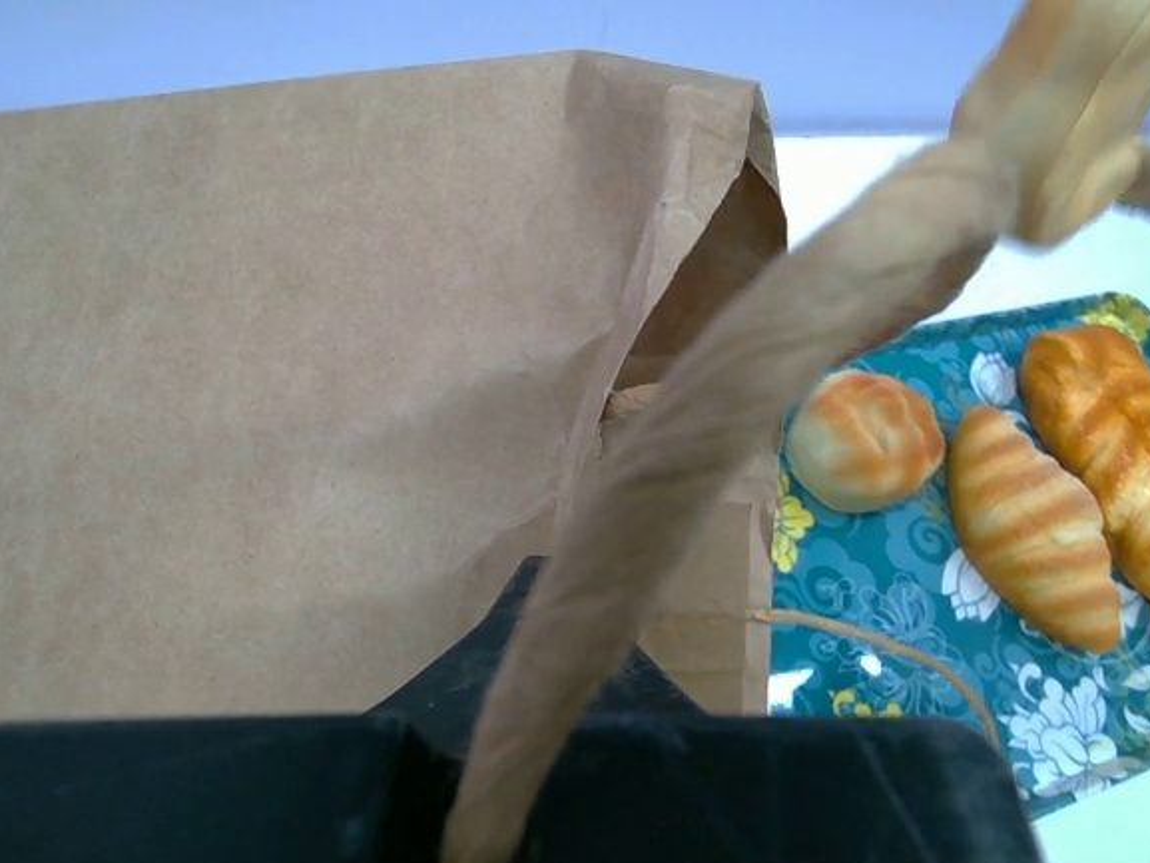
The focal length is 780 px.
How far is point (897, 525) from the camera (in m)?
0.423
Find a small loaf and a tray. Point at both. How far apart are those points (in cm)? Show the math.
Small loaf: pixel (867, 439), depth ≈ 38.6 cm
Tray: pixel (897, 628), depth ≈ 39.7 cm
Offset across the image ≈ 9.8 cm
Depth offset = 39.7 - 38.6 = 1.1 cm
Distance = sqrt(offset across the image^2 + depth offset^2) = sqrt(9.8^2 + 1.1^2) = 9.9 cm
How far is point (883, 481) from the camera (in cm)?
38.8
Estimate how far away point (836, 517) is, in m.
0.417
